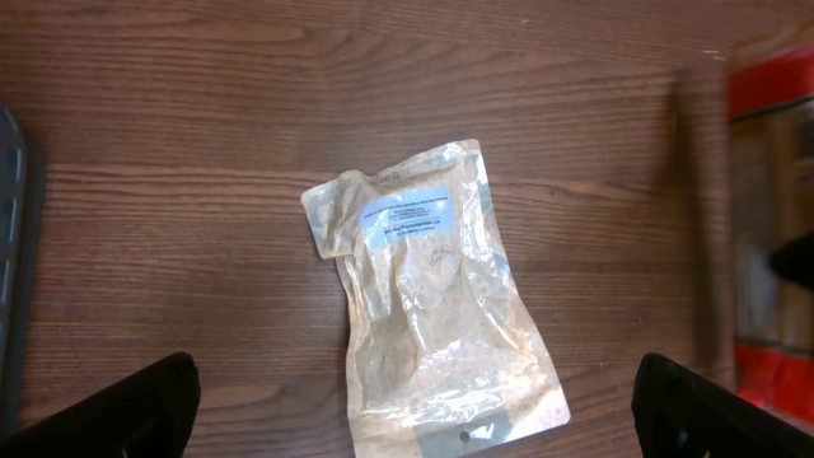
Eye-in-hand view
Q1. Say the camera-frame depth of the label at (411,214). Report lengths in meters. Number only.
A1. 0.307

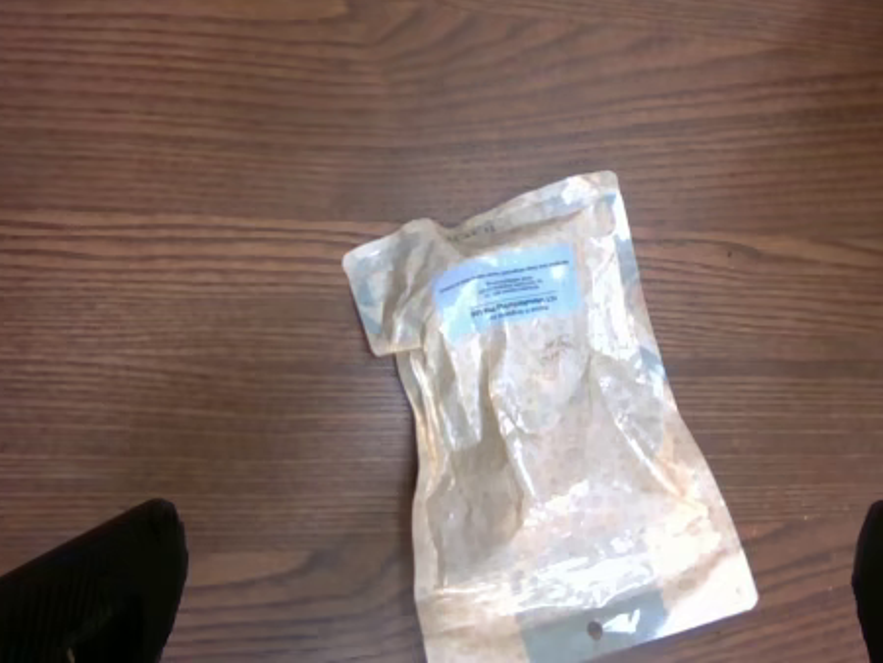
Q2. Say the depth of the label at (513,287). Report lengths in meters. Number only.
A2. 0.307

